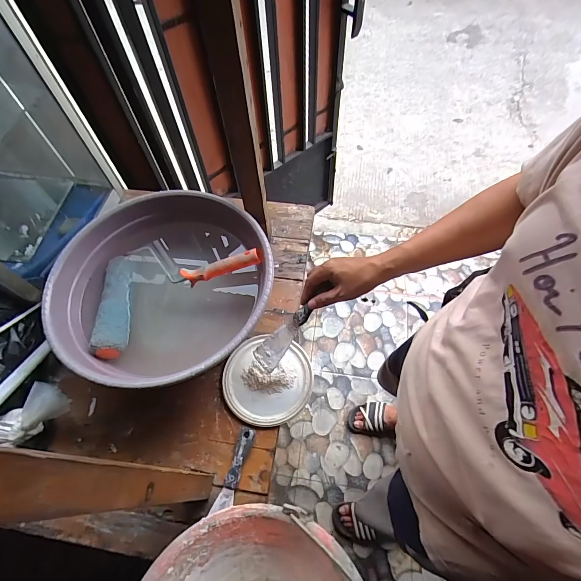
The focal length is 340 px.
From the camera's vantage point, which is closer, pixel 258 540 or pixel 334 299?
pixel 258 540

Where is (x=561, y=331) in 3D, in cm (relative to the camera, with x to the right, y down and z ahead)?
(18.8, 2.9, 23.8)

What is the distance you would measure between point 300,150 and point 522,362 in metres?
1.345

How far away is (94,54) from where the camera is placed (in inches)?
35.80

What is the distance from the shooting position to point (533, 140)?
2187 mm

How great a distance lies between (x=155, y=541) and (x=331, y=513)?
2.587 ft

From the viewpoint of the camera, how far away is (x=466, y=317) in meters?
0.357

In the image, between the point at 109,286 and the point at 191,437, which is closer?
the point at 191,437

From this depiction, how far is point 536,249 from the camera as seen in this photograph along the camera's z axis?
26.8cm

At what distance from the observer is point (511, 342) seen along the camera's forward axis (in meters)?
0.292

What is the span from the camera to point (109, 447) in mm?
648

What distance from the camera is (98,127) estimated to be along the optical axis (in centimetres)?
105.6

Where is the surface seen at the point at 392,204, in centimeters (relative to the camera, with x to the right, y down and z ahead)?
(59.7, -50.1, 201.0)

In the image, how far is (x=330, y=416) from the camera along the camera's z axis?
1347 millimetres

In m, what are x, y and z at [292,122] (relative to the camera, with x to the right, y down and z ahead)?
(0.008, -0.643, 1.318)

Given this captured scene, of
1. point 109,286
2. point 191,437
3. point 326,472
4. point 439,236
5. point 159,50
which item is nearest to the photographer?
point 439,236

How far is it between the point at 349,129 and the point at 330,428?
6.192ft

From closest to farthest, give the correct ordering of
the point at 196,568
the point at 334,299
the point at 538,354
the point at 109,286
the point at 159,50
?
the point at 538,354
the point at 196,568
the point at 334,299
the point at 109,286
the point at 159,50

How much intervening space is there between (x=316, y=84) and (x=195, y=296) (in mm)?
947

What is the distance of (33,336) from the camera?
72.0 centimetres

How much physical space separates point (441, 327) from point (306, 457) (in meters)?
1.055

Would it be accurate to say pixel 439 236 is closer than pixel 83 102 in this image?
Yes

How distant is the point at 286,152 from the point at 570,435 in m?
1.366
